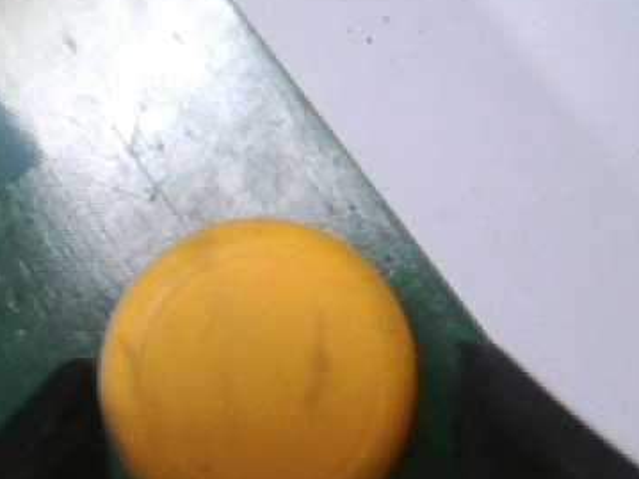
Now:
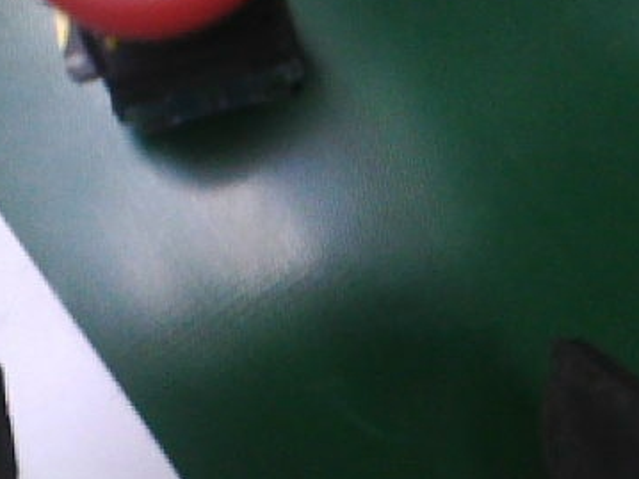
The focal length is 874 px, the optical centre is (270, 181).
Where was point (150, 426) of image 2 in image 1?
out of view
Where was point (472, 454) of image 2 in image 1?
out of view
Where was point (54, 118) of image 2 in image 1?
out of view
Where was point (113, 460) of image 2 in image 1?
out of view
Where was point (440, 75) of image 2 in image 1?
out of view
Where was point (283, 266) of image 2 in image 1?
out of view
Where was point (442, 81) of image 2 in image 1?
out of view
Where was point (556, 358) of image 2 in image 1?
on the gripper
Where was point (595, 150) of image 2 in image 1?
out of view
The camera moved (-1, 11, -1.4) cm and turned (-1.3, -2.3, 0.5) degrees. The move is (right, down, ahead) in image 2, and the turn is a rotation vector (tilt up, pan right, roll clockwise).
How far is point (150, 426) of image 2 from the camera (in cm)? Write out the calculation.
Same point in image 1: out of view, so can't triangulate
Depth by eye ≈ 17.3 cm
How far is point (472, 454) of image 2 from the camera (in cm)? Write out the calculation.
Same point in image 1: out of view, so can't triangulate
Depth by eye ≈ 17.1 cm
